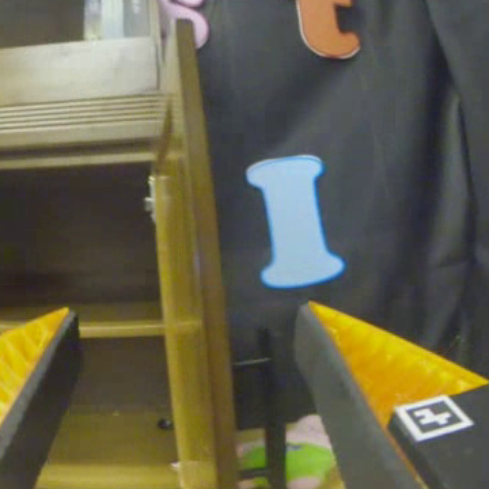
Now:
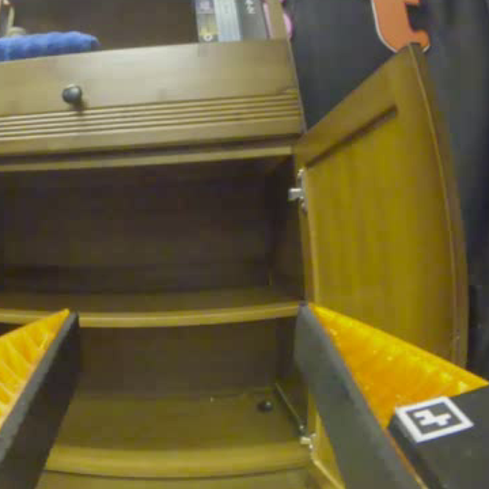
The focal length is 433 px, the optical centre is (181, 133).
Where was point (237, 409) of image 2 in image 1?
[137, 427]
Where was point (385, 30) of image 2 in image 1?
[310, 33]
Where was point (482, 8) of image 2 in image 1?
[422, 9]
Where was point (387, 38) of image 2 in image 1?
[312, 41]
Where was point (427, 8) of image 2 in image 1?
[359, 10]
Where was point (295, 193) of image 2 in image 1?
[149, 203]
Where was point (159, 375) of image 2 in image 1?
hidden
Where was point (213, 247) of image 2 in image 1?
[110, 258]
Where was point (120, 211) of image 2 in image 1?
[15, 218]
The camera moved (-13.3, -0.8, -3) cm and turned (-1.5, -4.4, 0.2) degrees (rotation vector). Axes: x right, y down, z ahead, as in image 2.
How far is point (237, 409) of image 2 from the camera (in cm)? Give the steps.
In image 1: (137, 427)
Lens distortion: too large to triangulate
Estimated depth ≈ 65.6 cm
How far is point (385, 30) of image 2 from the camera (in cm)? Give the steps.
In image 1: (310, 33)
Lens distortion: too large to triangulate
Estimated depth ≈ 102.4 cm
